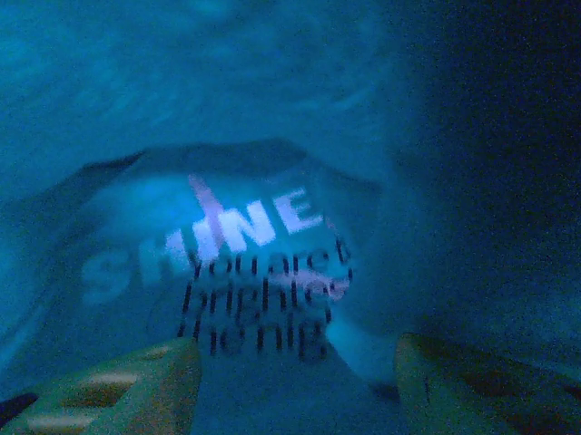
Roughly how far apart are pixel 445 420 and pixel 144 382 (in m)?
0.058

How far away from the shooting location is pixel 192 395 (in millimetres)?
88

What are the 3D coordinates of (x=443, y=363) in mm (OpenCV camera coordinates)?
(31, 30, 73)

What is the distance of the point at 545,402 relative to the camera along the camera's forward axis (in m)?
0.059

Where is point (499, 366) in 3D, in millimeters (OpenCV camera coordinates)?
(42, 30, 71)

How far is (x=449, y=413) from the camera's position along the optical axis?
0.064m

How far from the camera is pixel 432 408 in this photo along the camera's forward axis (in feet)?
0.233

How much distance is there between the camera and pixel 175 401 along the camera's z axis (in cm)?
7.7

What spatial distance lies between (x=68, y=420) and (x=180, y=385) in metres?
0.025

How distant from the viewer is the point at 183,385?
82 millimetres

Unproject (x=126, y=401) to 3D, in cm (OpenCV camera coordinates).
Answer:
(-2.9, 3.3, 6.2)

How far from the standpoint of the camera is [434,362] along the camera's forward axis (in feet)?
0.241

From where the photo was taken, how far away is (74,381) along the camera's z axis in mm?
69

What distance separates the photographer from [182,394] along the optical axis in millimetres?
81
